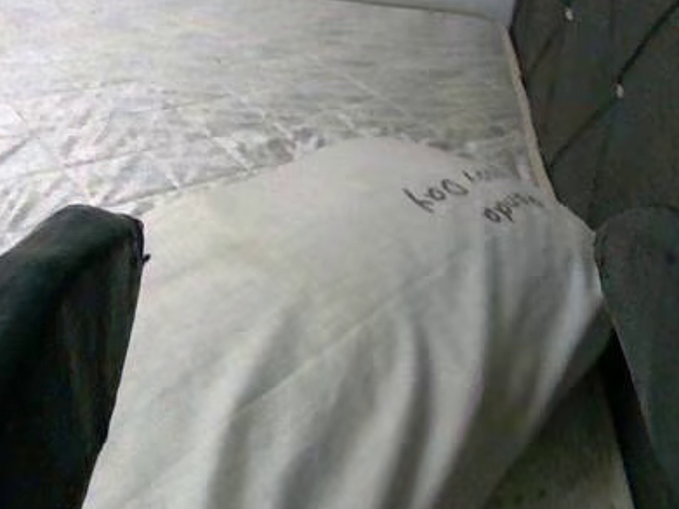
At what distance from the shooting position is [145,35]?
3.647 ft

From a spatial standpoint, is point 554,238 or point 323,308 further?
point 554,238

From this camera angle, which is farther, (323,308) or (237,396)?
(323,308)

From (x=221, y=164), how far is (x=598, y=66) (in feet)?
1.421

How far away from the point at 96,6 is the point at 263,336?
39.34 inches

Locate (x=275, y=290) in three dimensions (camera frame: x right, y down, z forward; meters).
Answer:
(-0.038, 0.021, 0.426)

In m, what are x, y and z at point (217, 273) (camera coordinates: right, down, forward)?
(-0.074, 0.011, 0.436)

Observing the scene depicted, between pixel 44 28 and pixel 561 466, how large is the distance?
0.979 metres

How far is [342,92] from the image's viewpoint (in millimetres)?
1018

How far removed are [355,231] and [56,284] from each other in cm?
41.1

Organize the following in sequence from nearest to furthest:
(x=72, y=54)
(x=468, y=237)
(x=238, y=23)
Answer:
(x=468, y=237)
(x=72, y=54)
(x=238, y=23)

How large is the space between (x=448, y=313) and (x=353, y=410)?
3.82 inches

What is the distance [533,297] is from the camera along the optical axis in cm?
49.9

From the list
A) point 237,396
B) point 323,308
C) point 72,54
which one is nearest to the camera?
point 237,396

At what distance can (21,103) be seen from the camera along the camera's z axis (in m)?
0.897

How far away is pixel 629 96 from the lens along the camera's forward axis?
63.9 cm

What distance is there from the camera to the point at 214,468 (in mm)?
345

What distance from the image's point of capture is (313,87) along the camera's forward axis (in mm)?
1024

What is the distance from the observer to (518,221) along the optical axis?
54.2 centimetres

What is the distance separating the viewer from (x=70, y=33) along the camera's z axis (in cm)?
108.8

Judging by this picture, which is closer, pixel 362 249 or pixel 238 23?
pixel 362 249

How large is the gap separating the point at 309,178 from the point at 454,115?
49.8 centimetres

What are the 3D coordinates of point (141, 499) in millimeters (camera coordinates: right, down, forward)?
(-90, 110, 332)
